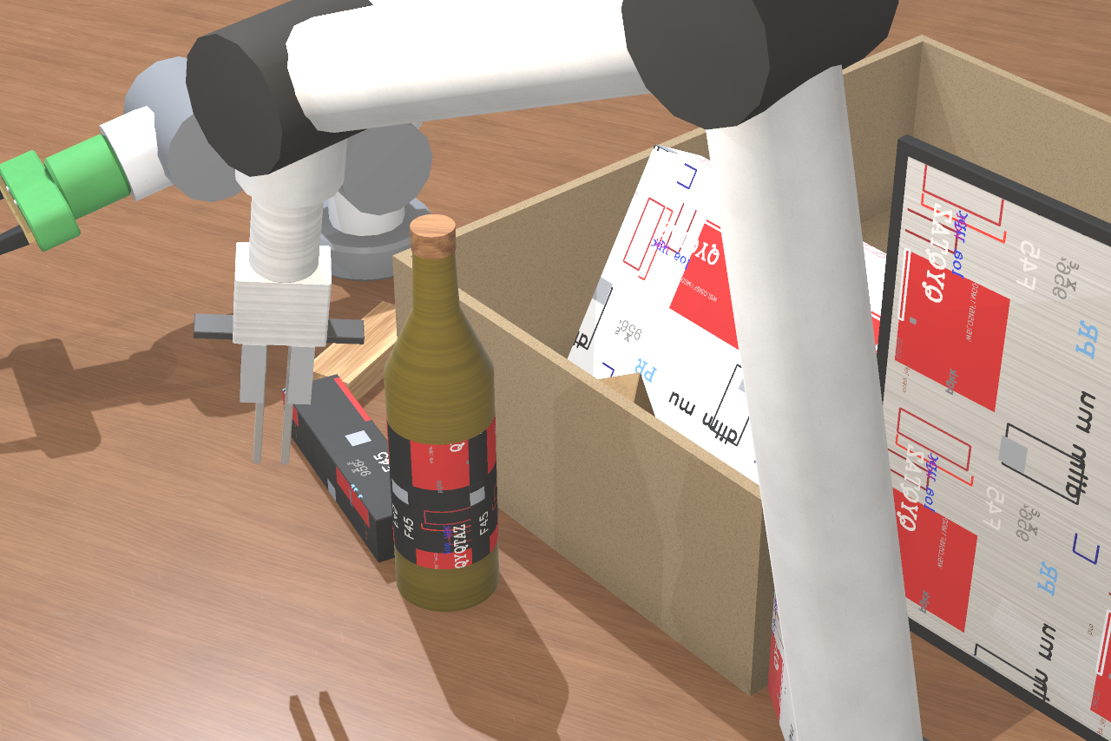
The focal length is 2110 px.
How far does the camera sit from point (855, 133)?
191.3 cm

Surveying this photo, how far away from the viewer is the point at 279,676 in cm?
147.3

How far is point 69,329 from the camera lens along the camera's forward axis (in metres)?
1.841

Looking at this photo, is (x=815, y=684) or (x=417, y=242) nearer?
(x=815, y=684)

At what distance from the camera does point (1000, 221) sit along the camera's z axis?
1194mm

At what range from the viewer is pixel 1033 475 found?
125.3 cm

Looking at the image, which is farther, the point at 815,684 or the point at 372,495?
the point at 372,495

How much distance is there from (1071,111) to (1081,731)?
26.93 inches

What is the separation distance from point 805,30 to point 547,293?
824mm

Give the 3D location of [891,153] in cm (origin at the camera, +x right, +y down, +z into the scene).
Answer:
(31.2, -20.2, 196.3)

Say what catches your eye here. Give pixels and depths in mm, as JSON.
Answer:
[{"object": "box", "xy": [348, 460], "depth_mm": 1613}]

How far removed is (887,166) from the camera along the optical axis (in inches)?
77.46

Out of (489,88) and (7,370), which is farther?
(7,370)

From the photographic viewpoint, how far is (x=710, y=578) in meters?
1.438

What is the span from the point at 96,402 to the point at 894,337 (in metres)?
0.744

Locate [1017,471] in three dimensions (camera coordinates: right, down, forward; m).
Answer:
(0.276, 0.060, 1.261)

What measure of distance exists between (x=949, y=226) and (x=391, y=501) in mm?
481

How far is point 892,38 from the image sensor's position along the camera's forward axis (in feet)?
7.597
